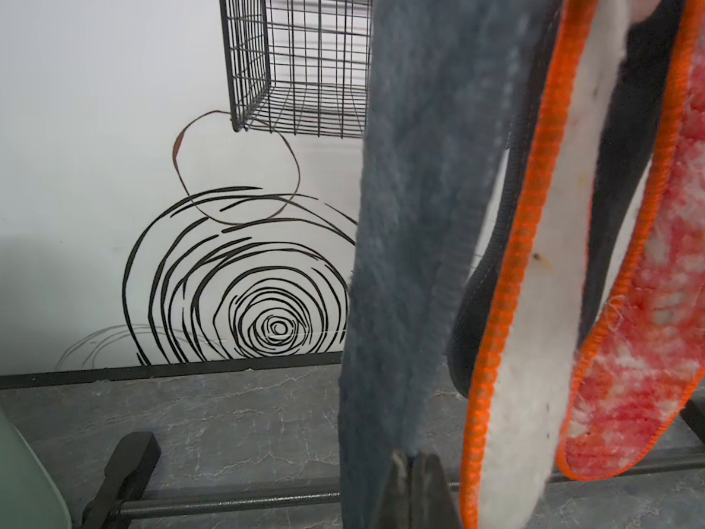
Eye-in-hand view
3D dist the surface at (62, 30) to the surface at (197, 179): 6 in
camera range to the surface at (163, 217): 18 in
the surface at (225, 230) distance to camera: 18 in
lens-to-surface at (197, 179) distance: 17 in
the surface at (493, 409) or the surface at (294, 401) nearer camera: the surface at (493, 409)
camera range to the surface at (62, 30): 14 in
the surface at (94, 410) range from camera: 18 in
